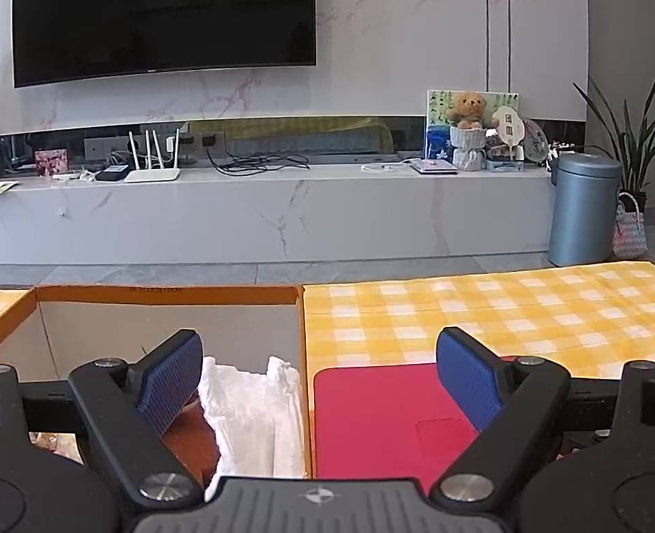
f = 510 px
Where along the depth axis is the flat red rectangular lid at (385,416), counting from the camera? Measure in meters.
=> 0.23
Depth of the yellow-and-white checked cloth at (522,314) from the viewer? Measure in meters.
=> 0.56
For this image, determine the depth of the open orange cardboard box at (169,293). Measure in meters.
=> 0.36
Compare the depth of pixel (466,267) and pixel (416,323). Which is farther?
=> pixel (466,267)
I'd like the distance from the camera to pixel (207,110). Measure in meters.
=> 1.87
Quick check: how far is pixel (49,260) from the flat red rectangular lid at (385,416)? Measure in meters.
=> 1.90
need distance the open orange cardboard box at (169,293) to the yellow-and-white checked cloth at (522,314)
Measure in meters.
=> 0.39
